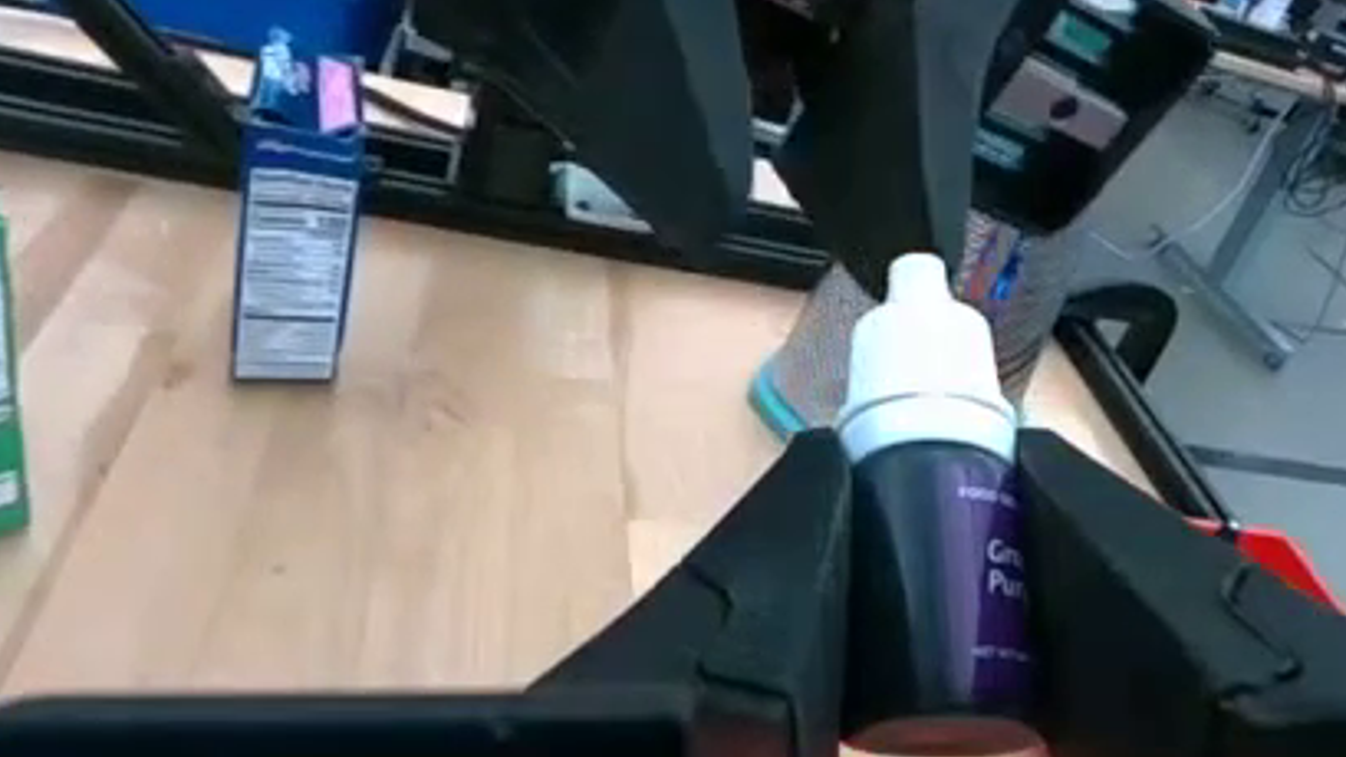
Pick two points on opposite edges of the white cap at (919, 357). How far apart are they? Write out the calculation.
True size: about 1.5 cm
Endpoints: (846, 359), (990, 356)
Size in pixels = sqrt((990 - 846)^2 + (359 - 356)^2) = 144 px
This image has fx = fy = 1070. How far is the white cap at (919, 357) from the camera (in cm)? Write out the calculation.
Distance = focal length * true size / size in pixels = 1070 * 1.5 / 144 = 11.1 cm
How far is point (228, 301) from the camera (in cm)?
47.3
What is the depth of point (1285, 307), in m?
3.323
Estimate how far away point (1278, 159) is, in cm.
291.4
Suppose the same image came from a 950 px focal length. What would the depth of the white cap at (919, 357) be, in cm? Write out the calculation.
Distance = focal length * true size / size in pixels = 950 * 1.5 / 144 = 9.9 cm
